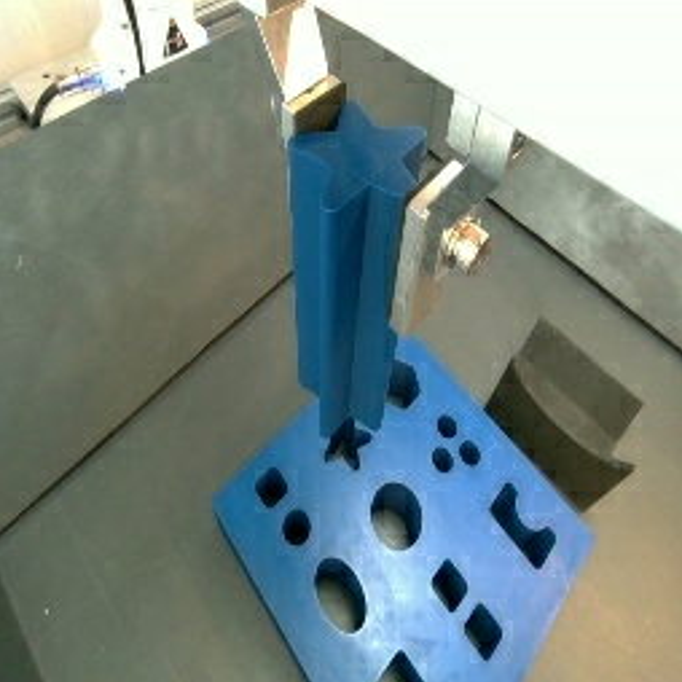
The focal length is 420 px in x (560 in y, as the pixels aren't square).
Tell me the distance from the viewpoint to the point at (514, 312). 52.2 centimetres.
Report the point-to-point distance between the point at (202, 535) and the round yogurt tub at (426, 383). No round yogurt tub in view, so I can't say.
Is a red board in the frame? No.
Find the tall star-profile plastic prism. Give the pixel, then the depth in cm. (347, 294), 13.8 centimetres
